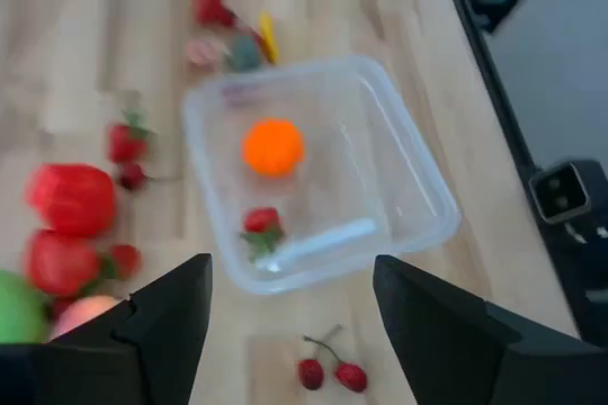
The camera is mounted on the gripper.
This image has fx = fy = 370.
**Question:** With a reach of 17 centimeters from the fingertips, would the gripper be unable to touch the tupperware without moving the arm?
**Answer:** No

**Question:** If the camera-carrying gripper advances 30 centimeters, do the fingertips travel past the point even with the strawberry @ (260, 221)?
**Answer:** Yes

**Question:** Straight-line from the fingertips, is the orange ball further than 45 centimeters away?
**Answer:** No

